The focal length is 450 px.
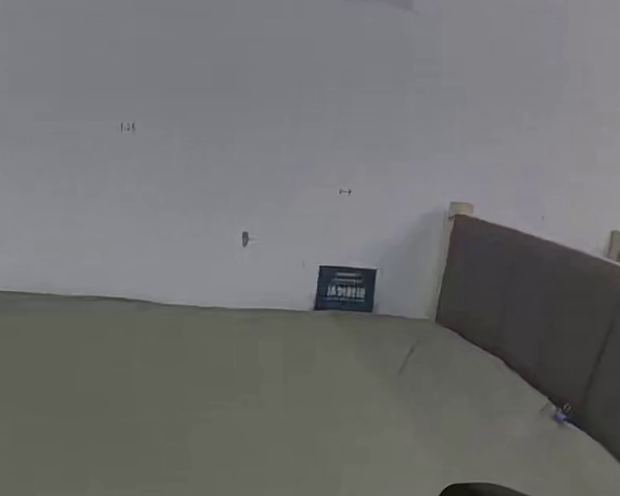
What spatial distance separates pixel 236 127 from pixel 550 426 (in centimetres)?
98.9

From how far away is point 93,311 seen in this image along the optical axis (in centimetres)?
99.3

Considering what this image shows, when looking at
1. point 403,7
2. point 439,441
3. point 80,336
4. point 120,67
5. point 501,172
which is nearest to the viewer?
point 439,441

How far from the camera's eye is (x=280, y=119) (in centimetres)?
118.9

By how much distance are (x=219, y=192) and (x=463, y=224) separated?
678 mm

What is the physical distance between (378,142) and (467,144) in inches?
11.62

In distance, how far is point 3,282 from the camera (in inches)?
42.20

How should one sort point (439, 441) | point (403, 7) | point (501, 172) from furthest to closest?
point (501, 172), point (403, 7), point (439, 441)

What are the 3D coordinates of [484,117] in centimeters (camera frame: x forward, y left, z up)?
(132.7, -55.3, 39.3)

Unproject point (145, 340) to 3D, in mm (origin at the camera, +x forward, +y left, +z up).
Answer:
(890, 339, -195)

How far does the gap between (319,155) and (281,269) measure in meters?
0.332

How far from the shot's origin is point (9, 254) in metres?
1.064

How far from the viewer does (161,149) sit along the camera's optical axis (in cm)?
112.8

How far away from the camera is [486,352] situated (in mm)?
998

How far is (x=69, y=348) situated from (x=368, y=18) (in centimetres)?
114.1

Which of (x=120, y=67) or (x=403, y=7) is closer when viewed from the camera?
(x=120, y=67)

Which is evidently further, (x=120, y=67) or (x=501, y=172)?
(x=501, y=172)

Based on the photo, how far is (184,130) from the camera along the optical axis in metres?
1.134

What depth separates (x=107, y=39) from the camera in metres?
1.037

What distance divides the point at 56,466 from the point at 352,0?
1287 millimetres

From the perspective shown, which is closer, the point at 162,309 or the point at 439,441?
the point at 439,441

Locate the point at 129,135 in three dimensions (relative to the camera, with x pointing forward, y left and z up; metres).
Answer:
(1.100, 0.461, 0.304)

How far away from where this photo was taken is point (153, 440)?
22.24 inches
